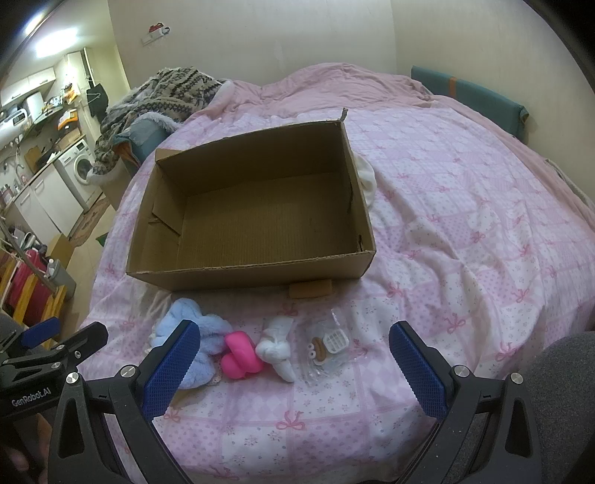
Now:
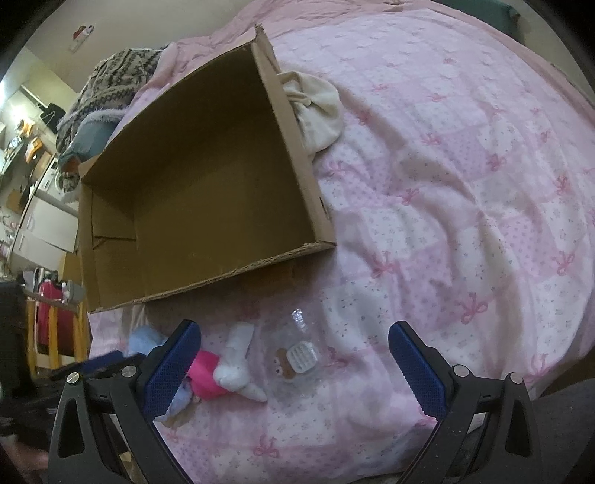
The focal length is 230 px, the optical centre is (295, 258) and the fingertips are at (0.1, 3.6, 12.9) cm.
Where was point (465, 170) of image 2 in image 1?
[454, 241]
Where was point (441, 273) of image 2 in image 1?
[433, 300]
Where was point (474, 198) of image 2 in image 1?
[459, 259]
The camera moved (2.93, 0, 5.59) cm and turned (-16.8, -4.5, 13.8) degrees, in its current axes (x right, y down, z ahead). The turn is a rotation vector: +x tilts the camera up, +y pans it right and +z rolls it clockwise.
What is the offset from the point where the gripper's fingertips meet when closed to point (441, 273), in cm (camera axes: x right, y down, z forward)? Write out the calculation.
Same point in image 1: (433, 300)
Lens distortion: too large to triangulate
Estimated depth ≈ 14.7 cm
Right of the camera ≈ 11.0 cm
Down from the camera ≈ 1.1 cm
Offset = (right, down, depth) − fingertips = (11.0, 1.1, 14.7) − (0.1, 3.6, 12.9) = (10.9, -2.5, 1.8) cm
Between the fingers? no
